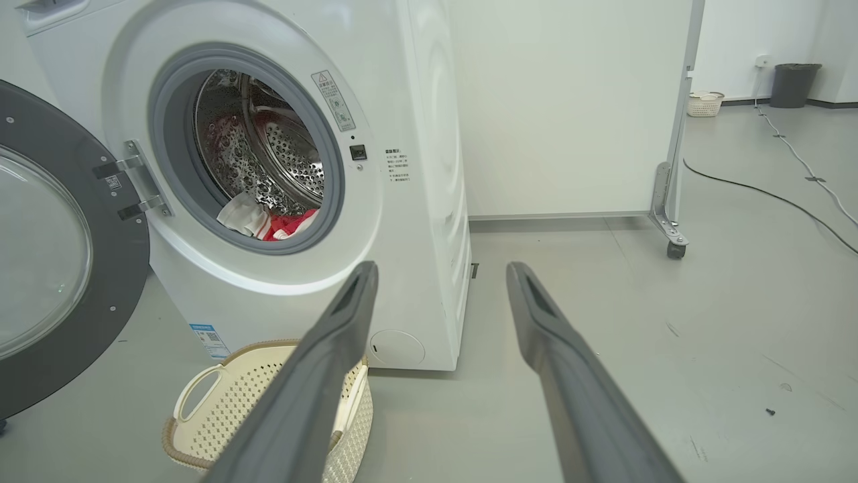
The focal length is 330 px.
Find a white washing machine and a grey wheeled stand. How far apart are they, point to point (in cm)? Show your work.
White washing machine: pixel (263, 66), depth ≈ 40.5 cm
Grey wheeled stand: pixel (678, 242), depth ≈ 84.4 cm
Gap across the image ≈ 88.9 cm
Depth gap = 84.4 − 40.5 = 43.9 cm
Total distance = √(gap across the image² + depth gap²) = √(88.9² + 43.9²) = 99.1 cm
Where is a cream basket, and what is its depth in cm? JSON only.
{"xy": [198, 433], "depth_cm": 47.9}
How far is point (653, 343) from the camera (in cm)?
64.3
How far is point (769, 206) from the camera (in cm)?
103.1
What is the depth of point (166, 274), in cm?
60.4
